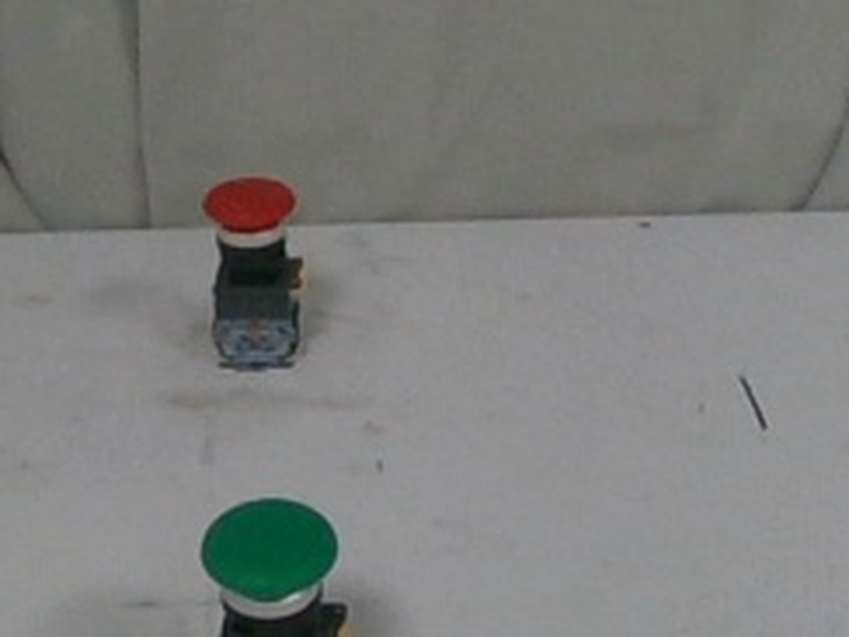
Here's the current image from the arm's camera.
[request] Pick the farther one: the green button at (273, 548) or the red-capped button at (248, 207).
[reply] the red-capped button
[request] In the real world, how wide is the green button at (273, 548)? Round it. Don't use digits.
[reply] four centimetres
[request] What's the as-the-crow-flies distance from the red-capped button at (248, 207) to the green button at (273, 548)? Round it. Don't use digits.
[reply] twenty-one centimetres
